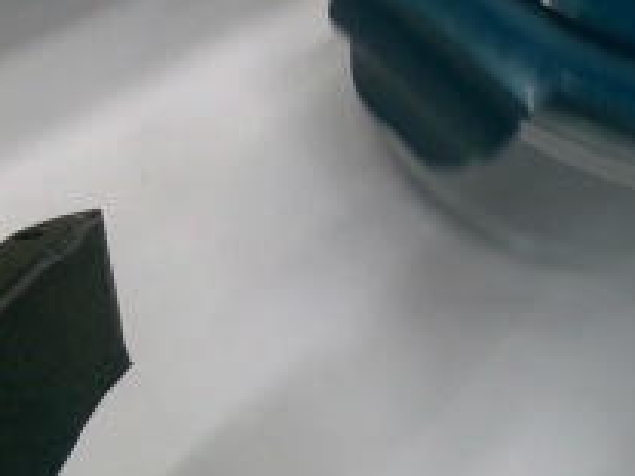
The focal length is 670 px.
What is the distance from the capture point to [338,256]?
0.559 feet

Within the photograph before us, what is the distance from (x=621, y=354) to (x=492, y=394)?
3.7cm

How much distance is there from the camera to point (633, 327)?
0.167 m

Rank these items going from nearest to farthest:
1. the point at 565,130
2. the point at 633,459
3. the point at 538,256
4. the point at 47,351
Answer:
the point at 47,351 → the point at 565,130 → the point at 633,459 → the point at 538,256

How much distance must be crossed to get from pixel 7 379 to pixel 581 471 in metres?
0.122

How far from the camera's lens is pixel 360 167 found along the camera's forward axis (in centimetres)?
18.8

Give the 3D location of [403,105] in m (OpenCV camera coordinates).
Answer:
(0.018, -0.028, 0.140)

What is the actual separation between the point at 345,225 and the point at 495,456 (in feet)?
0.225

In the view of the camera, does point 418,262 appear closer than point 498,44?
No

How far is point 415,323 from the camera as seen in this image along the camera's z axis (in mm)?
161

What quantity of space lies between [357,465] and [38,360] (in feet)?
0.267

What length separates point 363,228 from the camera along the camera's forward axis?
176mm

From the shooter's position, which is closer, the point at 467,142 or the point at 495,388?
the point at 467,142

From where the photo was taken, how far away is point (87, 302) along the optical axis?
3.61 inches

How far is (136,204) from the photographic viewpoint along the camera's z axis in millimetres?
174

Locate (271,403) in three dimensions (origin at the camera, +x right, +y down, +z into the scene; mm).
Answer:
(-10, 37, 147)

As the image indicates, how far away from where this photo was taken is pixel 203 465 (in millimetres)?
138

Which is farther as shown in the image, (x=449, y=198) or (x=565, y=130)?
(x=449, y=198)

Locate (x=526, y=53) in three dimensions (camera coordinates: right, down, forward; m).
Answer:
(0.038, -0.034, 0.121)

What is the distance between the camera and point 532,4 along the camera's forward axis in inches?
5.09

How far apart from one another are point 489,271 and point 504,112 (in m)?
0.062

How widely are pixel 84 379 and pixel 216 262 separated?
3.01 inches

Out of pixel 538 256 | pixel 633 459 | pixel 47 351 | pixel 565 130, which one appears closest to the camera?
pixel 47 351
